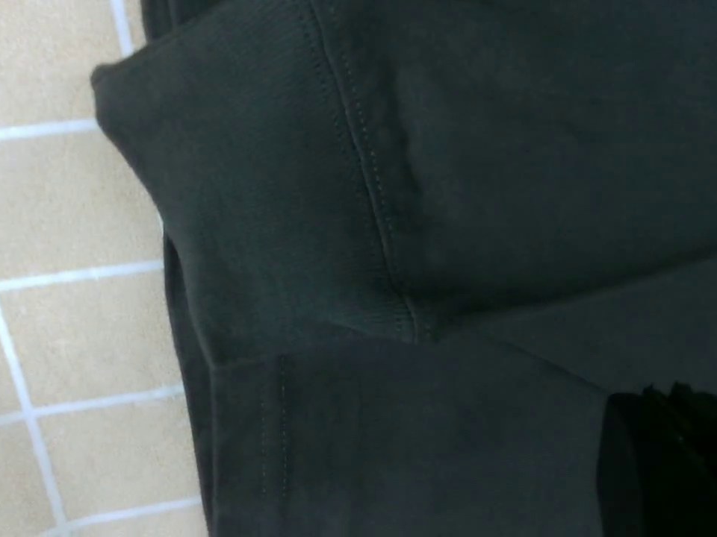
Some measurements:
Taking the sleeve hem @ (258, 194) as the reference, the spot at (706, 255) is farther away by 1.5 inches.
The 3D distance between the sleeve hem @ (258, 194) and the spot at (222, 346) comes to 1.7 inches.
In the comparison between the spot at (364, 284) and the spot at (703, 274), the closer to the camera is the spot at (364, 284).
